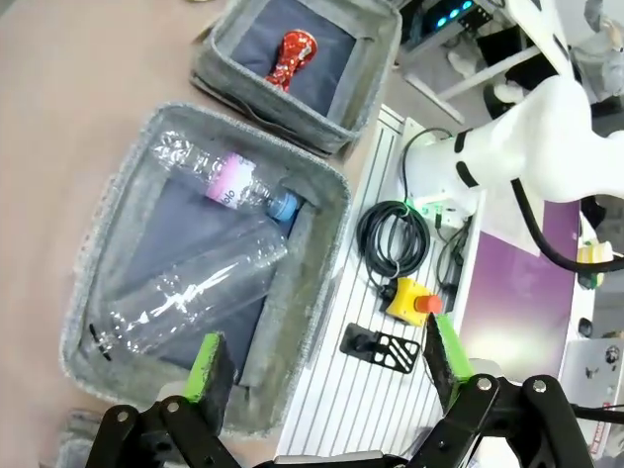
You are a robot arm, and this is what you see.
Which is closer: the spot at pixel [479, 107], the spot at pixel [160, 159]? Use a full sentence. Of the spot at pixel [479, 107] and the spot at pixel [160, 159], nearest the camera position is the spot at pixel [160, 159].
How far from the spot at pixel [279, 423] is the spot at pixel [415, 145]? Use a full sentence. The straight-line distance between the spot at pixel [415, 145] and the spot at pixel [279, 423] is 626 millimeters.
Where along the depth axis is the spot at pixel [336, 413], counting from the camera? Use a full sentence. The camera sees the spot at pixel [336, 413] at a depth of 607 millimeters.
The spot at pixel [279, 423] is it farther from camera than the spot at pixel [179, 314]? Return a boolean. false
